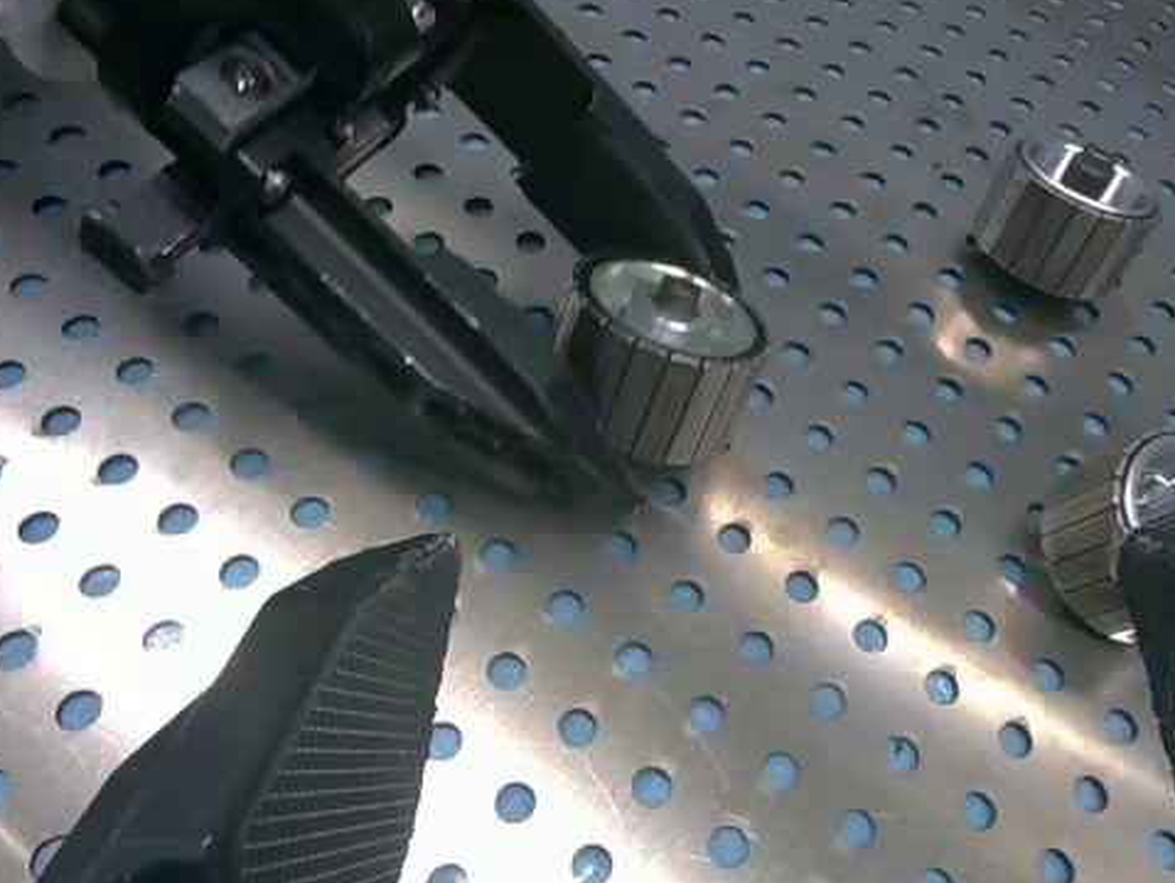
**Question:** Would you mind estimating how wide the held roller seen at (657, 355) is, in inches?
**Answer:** 1.5 in

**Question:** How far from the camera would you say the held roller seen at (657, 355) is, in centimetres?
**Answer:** 18.0 cm

